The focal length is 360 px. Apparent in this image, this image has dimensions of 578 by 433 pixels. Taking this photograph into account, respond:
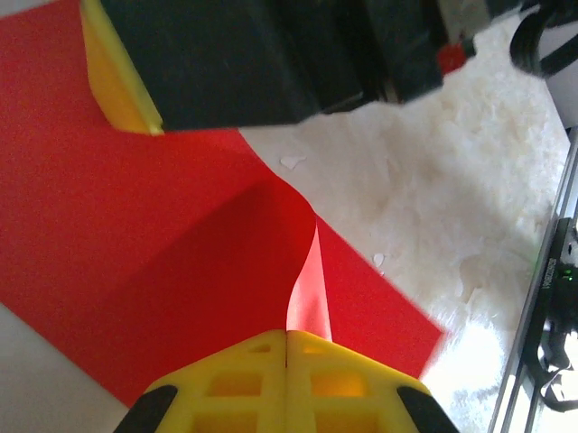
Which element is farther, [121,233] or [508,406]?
[508,406]

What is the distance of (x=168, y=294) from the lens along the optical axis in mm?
122

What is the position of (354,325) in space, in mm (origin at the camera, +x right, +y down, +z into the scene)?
(34, 51, 171)

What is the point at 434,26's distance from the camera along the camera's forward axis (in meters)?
0.062

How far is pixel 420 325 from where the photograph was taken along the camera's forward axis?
0.202 metres

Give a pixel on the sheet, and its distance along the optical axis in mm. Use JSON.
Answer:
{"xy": [135, 234], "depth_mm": 119}

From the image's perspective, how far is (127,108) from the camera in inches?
3.57

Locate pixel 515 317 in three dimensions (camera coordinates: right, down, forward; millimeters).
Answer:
(185, 79, 281)

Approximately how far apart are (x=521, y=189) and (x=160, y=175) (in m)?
0.343

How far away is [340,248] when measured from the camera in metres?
0.176

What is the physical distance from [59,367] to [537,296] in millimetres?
363

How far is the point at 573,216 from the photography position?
1.380ft

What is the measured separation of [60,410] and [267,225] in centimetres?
9.1

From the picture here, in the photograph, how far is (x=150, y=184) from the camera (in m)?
0.124

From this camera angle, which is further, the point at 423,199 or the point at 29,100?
the point at 423,199

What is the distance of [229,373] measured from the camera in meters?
0.072

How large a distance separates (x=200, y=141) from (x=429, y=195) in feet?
0.526

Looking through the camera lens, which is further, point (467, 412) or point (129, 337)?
point (467, 412)
